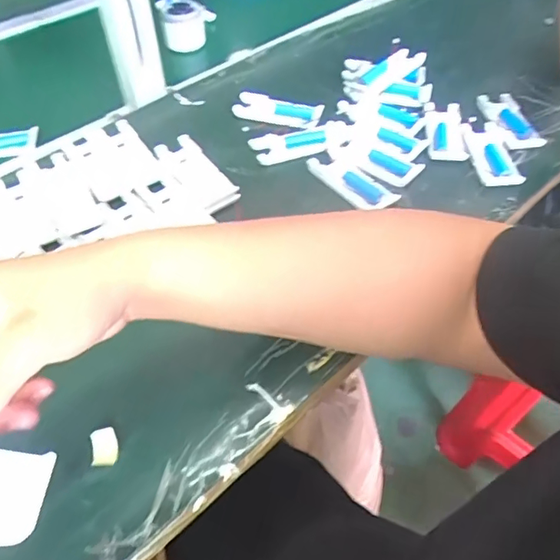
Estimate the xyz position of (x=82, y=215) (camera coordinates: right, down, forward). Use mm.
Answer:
(-198, -65, 499)

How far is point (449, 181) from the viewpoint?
20.91 inches

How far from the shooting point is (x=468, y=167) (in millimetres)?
544

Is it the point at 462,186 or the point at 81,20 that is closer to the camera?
the point at 462,186

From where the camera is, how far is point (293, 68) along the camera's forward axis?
0.69 m

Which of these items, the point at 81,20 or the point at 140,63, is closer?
the point at 140,63

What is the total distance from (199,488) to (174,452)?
3.5 centimetres

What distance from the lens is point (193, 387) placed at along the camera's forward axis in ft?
1.29

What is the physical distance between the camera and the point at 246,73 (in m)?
0.67

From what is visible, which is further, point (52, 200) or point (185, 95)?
point (185, 95)

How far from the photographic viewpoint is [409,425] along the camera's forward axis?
1.11 metres

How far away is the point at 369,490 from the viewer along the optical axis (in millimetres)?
926

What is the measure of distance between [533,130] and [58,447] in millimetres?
591

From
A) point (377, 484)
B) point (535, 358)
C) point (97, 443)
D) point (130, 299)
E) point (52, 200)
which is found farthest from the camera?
point (377, 484)

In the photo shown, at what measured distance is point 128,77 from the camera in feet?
1.95

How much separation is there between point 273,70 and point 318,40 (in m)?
0.08

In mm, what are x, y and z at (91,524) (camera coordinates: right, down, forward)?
(-126, 163, 332)

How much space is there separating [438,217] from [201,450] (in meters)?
0.25

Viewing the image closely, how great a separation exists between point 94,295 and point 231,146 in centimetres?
34.7

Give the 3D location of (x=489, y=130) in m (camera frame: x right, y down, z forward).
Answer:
(0.243, -0.174, 0.578)

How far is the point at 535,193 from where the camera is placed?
52.4 cm

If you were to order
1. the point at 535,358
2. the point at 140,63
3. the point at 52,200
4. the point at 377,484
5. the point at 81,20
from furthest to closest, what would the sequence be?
1. the point at 377,484
2. the point at 81,20
3. the point at 140,63
4. the point at 52,200
5. the point at 535,358

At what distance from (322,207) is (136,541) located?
1.135 ft
